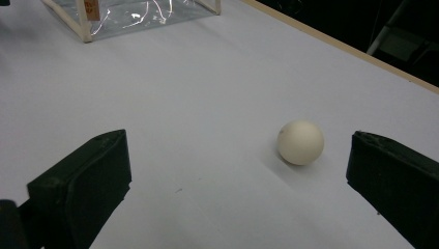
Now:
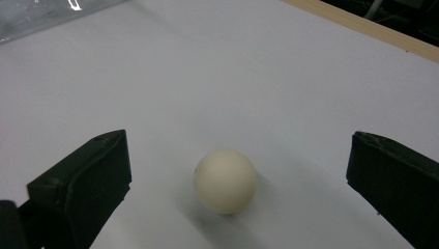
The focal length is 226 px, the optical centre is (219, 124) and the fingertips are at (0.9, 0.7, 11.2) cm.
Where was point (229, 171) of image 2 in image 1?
[309, 131]
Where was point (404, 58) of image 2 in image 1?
[409, 85]
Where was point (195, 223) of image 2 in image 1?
[272, 170]
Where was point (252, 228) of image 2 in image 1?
[310, 182]
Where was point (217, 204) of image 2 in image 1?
[295, 155]
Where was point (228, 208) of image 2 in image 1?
[301, 159]
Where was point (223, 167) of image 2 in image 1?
[305, 128]
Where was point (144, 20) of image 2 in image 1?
[208, 35]
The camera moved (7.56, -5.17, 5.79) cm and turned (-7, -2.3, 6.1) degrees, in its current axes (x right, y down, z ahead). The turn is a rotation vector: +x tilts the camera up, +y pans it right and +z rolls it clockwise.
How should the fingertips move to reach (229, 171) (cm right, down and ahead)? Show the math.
Match in image 1: (309, 131)
Lens distortion: small
Corrected for the turn = (309, 131) rotated by (7, 2.3, -6.1) degrees = (319, 93)
Parallax in x = 319 - 229 = 90 px
Pixels from centre = 319 - 219 = 100 px
Depth = (focal length * move right - pixels from centre * move ahead) / parallax = (226 * 7.56 - 100 * 5.79) / 90 = (1708.56 - 579) / 90 = 1129.56 / 90 = 12.6 cm
Right of the camera = (x - centre x) * depth / focal length = (229 - 219) * 12.6 / 226 = 0.6 cm
Down from the camera = (y - centre y) * depth / focal length = (171 - 124) * 12.6 / 226 = 2.6 cm
Offset = (right, down, depth) - fingertips = (0.6, 2.6, 12.6) - (0.9, 0.7, 11.2) = (-0.3, 1.9, 1.4) cm
Would closing now pinch that exact spot? no
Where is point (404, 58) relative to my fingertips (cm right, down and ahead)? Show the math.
Match in image 1: (409, 85)
Lens distortion: small
Corrected for the turn = (409, 85) rotated by (7, 2.3, -6.1) degrees = (425, 32)
Parallax in y = 32 - 58 = -26 px
Pixels from centre = 32 - 124 = -92 px
Depth = (focal length * move down - pixels from centre * move ahead) / parallax = (226 * (-5.17) - (-92) * 5.79) / (-26) = (-1168.42 - (-532.68)) / (-26) = -635.74 / (-26) = 24.5 cm
Right of the camera: about 20.3 cm
Down from the camera: about -7.2 cm
Offset = (right, down, depth) - fingertips = (20.3, -7.2, 24.5) - (0.9, 0.7, 11.2) = (19.4, -7.9, 13.3) cm
Would closing now pinch that exact spot? no
